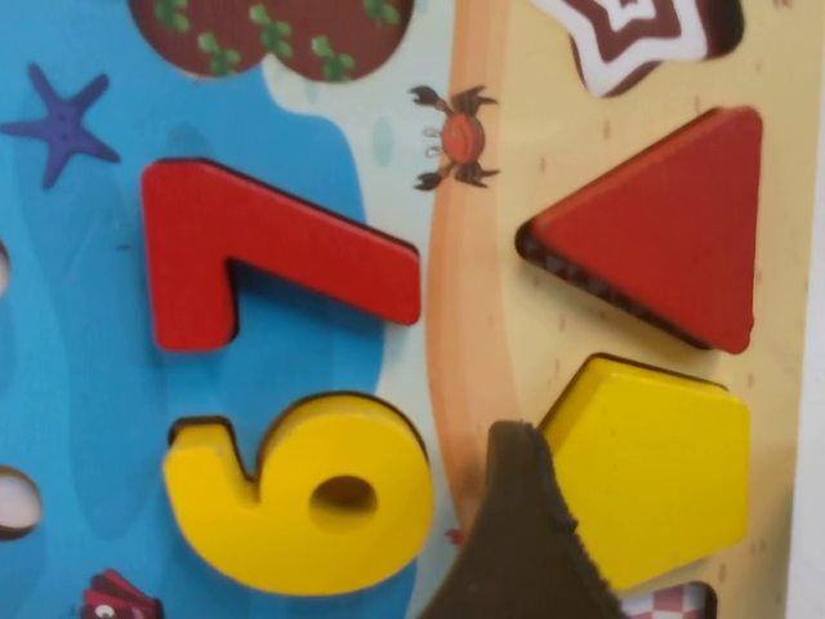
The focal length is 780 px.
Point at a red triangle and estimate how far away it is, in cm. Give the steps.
Location: (670, 232)
Edges: (531, 220), (755, 230)
Size in the image = √((755 - 531)² + (230 - 220)²) = 224 px
Actual size ≈ 3.2 cm
Depth = focal length · actual size / size in the image = 780 · 3.2 / 224 = 11.1 cm
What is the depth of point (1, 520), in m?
0.122
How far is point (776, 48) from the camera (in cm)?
11.5
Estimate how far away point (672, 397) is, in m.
0.118
